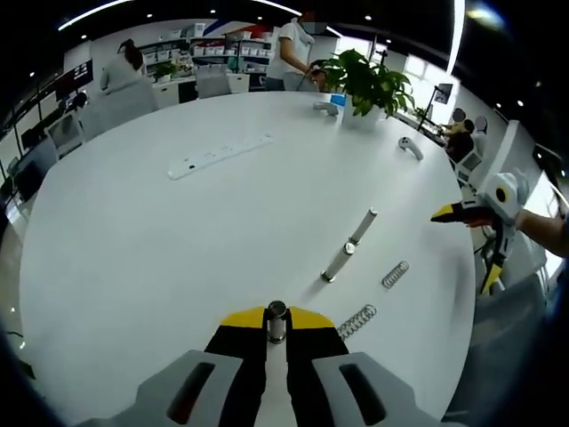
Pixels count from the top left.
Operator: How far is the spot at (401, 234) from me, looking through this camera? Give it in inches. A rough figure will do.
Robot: 11 inches from the camera.
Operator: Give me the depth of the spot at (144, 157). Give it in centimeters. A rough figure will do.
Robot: Close to 33 centimeters.
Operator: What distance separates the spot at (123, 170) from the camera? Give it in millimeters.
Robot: 288 millimeters from the camera.
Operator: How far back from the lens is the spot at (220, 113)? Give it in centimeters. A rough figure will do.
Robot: It's 55 centimeters away.
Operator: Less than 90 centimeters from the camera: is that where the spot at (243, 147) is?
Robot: Yep.
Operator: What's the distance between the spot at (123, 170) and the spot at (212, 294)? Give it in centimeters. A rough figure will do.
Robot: I'd say 35 centimeters.
